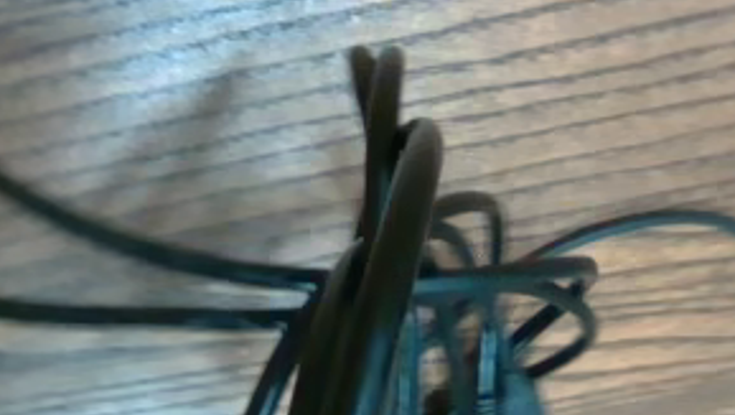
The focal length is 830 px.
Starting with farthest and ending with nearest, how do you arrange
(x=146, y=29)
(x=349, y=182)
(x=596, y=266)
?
(x=596, y=266)
(x=349, y=182)
(x=146, y=29)

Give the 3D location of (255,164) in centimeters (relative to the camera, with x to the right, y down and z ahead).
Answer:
(-2.9, -1.1, 21.3)

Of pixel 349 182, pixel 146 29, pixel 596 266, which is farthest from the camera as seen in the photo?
pixel 596 266

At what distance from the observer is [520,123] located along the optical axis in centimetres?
23.7

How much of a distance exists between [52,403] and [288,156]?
8.9 cm

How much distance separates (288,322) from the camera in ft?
0.729

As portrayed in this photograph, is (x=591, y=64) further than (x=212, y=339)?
Yes

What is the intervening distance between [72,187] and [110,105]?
0.022 metres

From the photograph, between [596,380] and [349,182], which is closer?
[349,182]

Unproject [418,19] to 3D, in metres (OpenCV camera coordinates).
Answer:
(0.013, -0.048, 0.221)

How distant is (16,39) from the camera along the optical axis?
18.9 cm

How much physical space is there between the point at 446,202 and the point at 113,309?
0.095 meters

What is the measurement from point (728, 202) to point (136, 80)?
0.600 feet

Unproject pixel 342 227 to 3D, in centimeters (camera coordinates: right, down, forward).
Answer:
(-0.7, 0.6, 22.4)

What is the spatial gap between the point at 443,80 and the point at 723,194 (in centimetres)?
10.2

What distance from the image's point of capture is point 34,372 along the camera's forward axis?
0.203 m

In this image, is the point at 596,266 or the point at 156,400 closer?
the point at 156,400

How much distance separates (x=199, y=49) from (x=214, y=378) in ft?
0.282

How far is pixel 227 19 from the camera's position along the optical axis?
8.05 inches

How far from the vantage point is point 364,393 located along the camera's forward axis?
0.289 feet

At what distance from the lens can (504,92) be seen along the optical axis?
0.233 meters

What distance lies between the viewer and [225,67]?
0.207 m

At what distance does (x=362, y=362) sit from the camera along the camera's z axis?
8.9 cm
